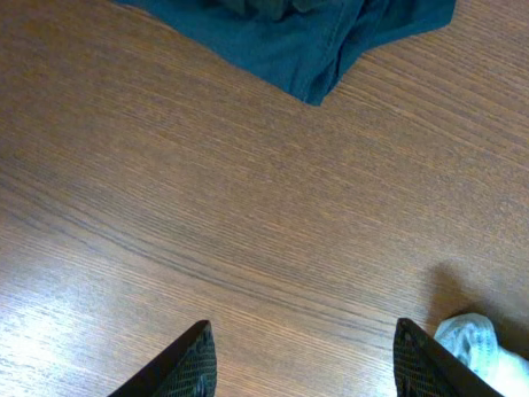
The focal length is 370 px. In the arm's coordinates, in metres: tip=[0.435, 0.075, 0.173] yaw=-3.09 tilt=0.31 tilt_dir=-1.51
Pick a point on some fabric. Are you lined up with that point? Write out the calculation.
Fabric: at (295, 40)
Going straight down, the gripper lands at: (307, 217)
Gap right in the picture ≈ -0.007 m
Gap up in the picture ≈ 0.112 m
Picture right, in the arm's axes = (cos(yaw), sin(yaw)) = (cos(-3.09), sin(-3.09)) = (-0.999, -0.052)
Picture up, in the arm's axes = (-sin(yaw), cos(yaw)) = (0.052, -0.999)
Move = gap right × picture right + gap up × picture up = -0.007 × (-0.999, -0.052) + 0.112 × (0.052, -0.999) = (0.013, -0.112) m
Target = tip + move = (0.435, 0.075) + (0.013, -0.112) = (0.448, -0.037) m
Length of the move = √(0.013² + (-0.112)²) = 0.113 m
Lined up (within 0.02 m)? 0.113 ≥ 0.02, so no
